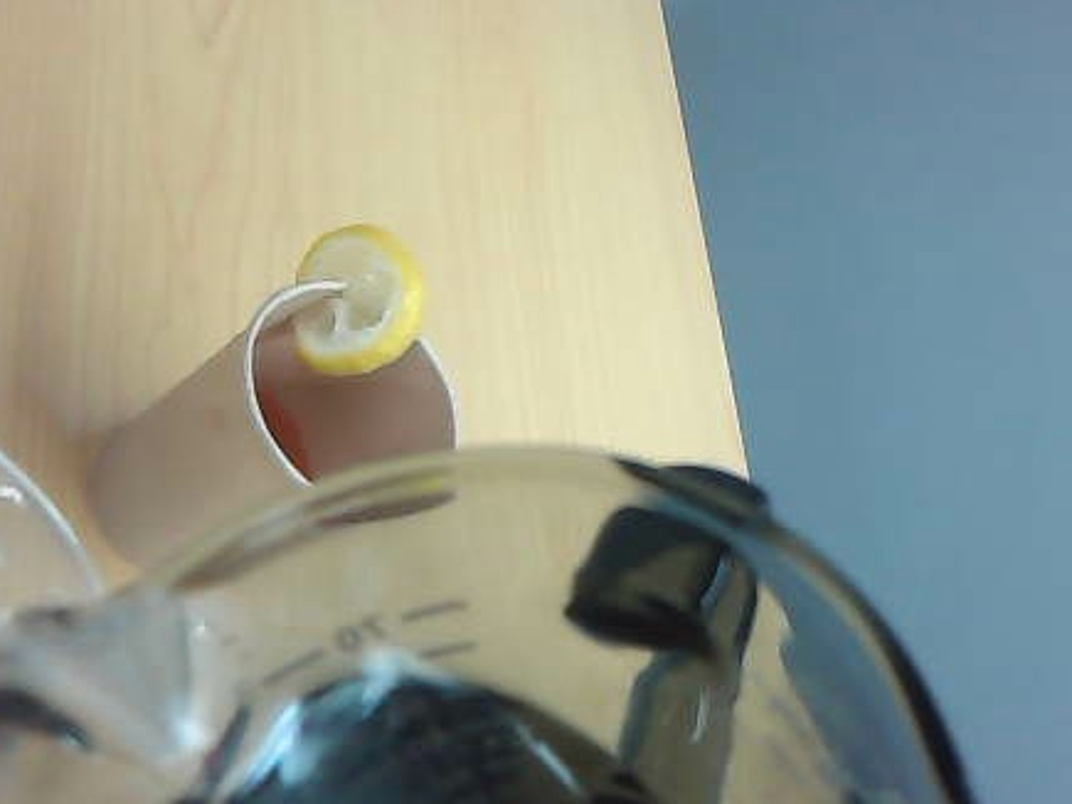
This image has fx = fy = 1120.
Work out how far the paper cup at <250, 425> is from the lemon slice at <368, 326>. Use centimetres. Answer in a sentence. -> The lemon slice at <368, 326> lies at a distance from the paper cup at <250, 425> of about 5.2 cm.
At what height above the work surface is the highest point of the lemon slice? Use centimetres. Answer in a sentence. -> The top of the lemon slice is 10.5 cm above the work surface.
